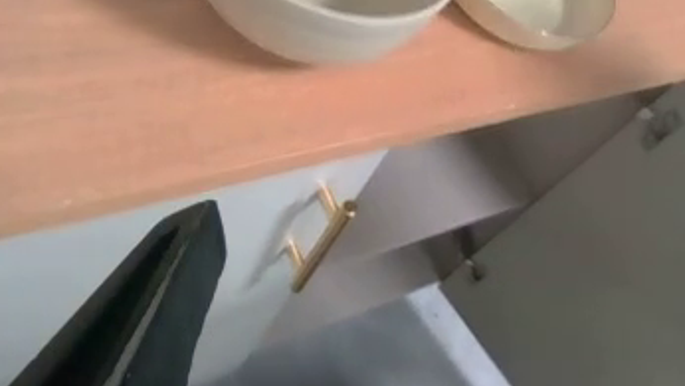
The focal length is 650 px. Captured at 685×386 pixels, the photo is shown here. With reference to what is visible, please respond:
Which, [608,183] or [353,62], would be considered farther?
[608,183]

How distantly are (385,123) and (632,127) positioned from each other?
0.478m

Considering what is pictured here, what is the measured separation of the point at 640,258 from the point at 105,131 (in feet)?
2.172

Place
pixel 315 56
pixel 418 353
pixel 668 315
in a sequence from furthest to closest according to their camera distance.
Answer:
pixel 418 353, pixel 668 315, pixel 315 56

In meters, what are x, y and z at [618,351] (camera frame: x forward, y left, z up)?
(0.824, -0.374, -0.213)

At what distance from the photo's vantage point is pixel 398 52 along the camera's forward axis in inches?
15.37

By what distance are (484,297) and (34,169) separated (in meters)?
0.856

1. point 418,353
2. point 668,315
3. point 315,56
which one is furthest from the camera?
point 418,353

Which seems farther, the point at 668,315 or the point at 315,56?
the point at 668,315

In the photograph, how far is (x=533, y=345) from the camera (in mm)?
974

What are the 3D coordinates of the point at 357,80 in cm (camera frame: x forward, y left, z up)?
(36.7, -0.9, 6.2)

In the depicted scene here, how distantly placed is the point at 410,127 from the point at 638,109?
0.459m

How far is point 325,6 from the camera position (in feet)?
1.293

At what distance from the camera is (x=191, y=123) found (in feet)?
1.040

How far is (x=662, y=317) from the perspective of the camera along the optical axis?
0.749 m

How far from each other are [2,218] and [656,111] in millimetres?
646

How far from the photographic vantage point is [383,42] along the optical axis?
0.328 meters

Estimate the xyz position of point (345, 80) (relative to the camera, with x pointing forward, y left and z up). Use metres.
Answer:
(0.364, -0.003, 0.061)

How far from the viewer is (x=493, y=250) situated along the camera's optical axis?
0.989m

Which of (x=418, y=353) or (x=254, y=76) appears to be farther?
(x=418, y=353)

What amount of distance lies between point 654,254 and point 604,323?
14.2cm

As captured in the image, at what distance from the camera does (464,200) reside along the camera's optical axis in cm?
80.1

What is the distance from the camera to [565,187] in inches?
32.81
